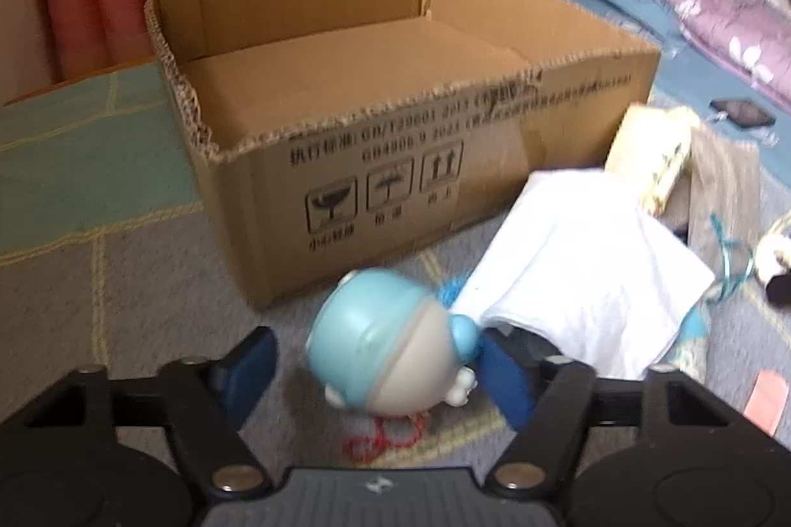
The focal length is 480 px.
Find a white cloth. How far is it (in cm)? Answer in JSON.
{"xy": [584, 281], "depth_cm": 15.0}
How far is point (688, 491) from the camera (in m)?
0.049
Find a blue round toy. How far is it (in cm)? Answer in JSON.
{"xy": [384, 351], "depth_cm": 13.6}
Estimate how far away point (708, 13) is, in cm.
78.3
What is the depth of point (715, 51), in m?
0.778
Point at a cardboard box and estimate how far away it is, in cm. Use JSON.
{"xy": [417, 152], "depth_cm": 17.6}
